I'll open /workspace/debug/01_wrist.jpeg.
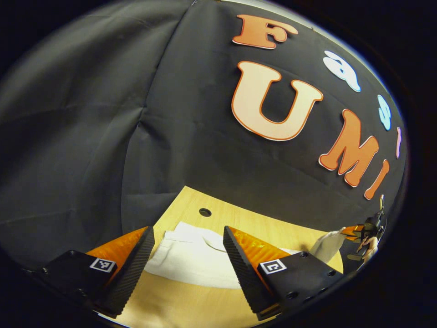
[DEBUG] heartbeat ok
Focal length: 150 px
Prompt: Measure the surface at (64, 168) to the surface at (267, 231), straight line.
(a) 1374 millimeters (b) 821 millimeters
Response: (b)

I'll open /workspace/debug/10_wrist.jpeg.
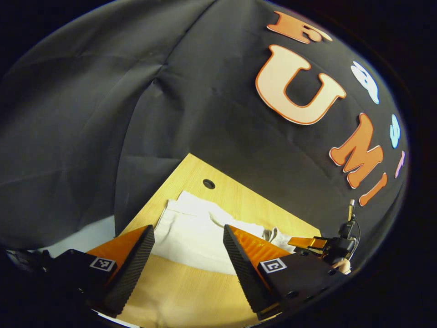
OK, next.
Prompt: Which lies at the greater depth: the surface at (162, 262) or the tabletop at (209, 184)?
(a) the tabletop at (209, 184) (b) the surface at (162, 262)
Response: (a)

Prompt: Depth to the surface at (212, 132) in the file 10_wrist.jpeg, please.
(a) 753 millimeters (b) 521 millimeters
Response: (b)

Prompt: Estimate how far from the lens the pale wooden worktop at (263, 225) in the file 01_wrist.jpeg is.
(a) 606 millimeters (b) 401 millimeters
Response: (a)

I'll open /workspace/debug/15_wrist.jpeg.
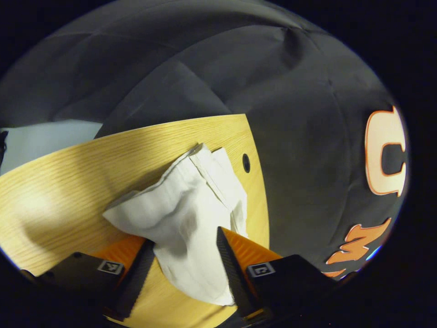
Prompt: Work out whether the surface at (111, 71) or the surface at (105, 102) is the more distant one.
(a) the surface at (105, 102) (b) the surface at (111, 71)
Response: (a)

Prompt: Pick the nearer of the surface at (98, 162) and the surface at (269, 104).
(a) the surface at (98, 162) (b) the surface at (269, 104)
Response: (a)

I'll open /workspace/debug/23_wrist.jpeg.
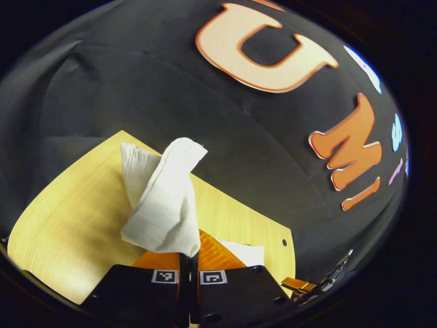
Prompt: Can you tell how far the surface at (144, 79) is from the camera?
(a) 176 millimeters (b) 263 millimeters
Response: (b)

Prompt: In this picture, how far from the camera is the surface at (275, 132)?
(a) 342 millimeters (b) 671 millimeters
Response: (a)

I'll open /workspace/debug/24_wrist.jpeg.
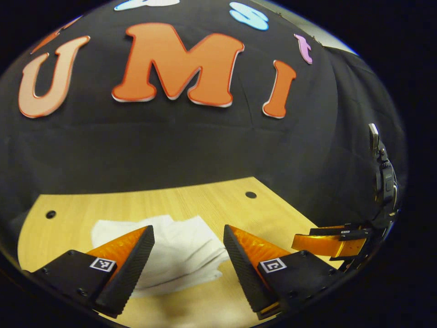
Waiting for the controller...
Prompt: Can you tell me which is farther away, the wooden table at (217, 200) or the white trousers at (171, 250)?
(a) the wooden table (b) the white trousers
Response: (a)

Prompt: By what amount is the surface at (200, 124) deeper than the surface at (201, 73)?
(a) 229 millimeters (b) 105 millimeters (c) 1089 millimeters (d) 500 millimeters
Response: (b)

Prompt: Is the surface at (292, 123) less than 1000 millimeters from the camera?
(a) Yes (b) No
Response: (a)

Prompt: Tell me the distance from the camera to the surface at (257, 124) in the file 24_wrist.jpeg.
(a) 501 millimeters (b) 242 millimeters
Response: (a)

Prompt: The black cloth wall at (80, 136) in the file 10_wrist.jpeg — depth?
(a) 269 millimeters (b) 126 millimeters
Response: (a)

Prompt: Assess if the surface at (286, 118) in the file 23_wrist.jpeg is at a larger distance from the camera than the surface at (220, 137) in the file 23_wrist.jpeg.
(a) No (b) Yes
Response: (a)

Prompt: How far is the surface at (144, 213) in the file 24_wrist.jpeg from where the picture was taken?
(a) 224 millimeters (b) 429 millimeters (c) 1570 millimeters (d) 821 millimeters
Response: (b)

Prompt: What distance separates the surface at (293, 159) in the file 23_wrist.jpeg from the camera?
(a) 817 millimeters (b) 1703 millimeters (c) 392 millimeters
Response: (c)

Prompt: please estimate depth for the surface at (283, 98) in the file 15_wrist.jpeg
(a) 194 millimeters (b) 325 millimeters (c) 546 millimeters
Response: (b)

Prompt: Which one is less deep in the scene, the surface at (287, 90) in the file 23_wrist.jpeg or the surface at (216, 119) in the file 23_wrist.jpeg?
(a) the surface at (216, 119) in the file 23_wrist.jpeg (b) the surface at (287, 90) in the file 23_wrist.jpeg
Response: (b)

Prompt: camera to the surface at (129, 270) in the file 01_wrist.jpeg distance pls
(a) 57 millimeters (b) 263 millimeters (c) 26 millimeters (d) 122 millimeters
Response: (a)

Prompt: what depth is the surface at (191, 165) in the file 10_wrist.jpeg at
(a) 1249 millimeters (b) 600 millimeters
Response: (b)

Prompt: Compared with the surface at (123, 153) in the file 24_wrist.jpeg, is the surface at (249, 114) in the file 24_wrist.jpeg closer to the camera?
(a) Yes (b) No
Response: (b)

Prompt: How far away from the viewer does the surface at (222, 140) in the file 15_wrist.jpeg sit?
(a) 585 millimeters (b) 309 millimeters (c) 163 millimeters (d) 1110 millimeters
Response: (b)

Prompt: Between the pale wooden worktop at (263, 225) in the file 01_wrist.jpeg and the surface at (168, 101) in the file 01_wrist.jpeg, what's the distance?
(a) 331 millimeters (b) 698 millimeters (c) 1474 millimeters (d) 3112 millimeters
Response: (b)

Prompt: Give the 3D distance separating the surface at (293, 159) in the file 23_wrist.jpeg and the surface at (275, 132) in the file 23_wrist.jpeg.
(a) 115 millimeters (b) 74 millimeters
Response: (a)

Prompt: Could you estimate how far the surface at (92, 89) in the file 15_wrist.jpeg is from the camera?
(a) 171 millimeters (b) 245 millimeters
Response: (b)

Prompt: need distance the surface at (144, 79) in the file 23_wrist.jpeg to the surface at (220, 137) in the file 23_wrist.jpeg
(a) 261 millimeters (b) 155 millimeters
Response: (a)

